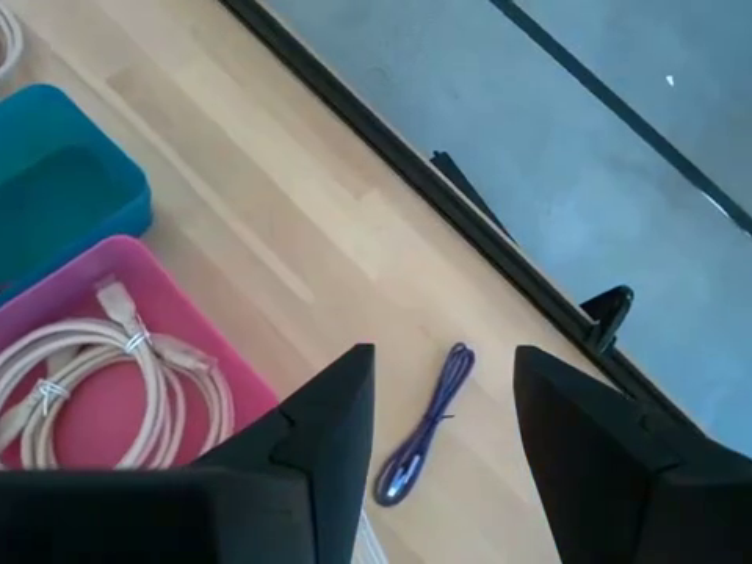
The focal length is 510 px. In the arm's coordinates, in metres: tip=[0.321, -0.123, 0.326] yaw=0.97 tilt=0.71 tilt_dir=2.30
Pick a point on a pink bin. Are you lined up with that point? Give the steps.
Pink bin: pixel (102, 414)
Spot straight below the gripper: (332, 429)
Gap right in the image ≈ -0.176 m
Gap up in the image ≈ 0.008 m
Image right, in the arm's axes = (cos(yaw), sin(yaw)) = (cos(0.97), sin(0.97)) = (0.565, 0.825)
Image up, in the arm's axes = (-sin(yaw), cos(yaw)) = (-0.825, 0.565)
Move = gap right × image right + gap up × image up = -0.176 × (0.565, 0.825) + 0.008 × (-0.825, 0.565) = (-0.106, -0.141) m
New position = tip + move = (0.321, -0.123) + (-0.106, -0.141) = (0.215, -0.264) m
Distance to move = √((-0.106)² + (-0.141)²) = 0.176 m
Lined up (within 0.02 m)? 0.176 ≥ 0.02, so no
